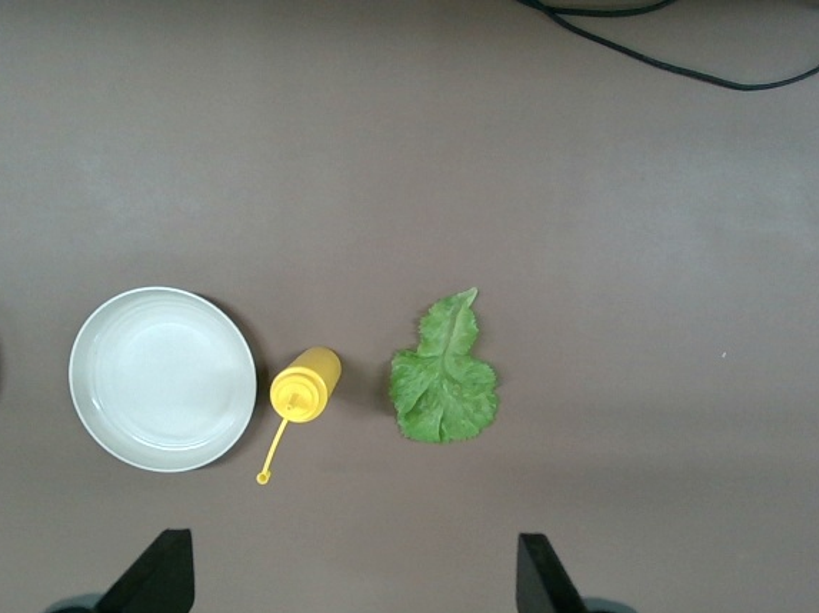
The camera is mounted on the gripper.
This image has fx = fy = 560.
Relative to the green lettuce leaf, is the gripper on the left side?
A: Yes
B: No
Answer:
A: Yes
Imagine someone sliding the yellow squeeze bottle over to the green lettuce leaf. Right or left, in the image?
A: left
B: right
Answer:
B: right
